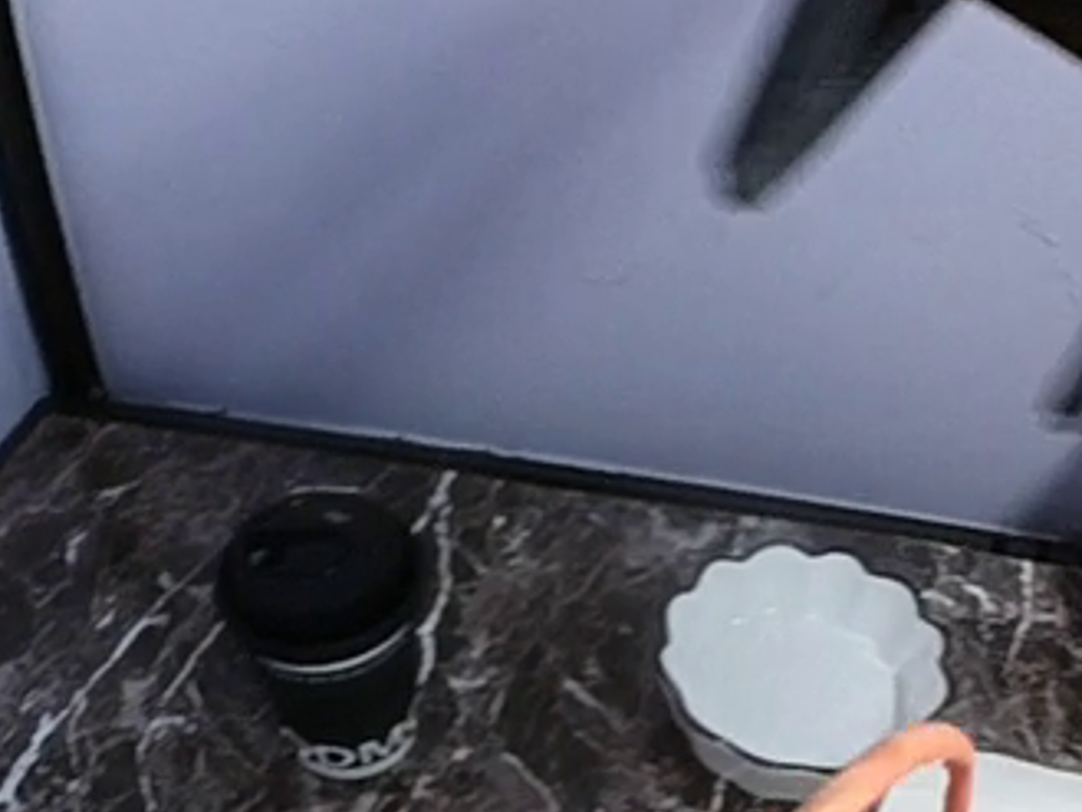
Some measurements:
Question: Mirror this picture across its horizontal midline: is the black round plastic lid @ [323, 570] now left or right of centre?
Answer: left

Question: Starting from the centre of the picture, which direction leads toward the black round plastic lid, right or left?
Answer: left

